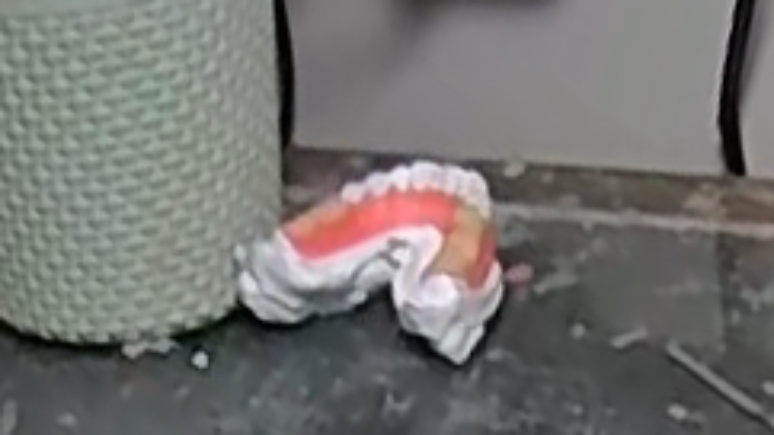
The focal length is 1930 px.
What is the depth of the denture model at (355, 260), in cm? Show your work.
Edges: (237, 271), (503, 271)
Real size ≈ 6.9 cm
Apparent size = 503 − 237 = 266 px
Depth = focal length × real size ÷ apparent size = 1930 × 6.9 ÷ 266 = 50.1 cm
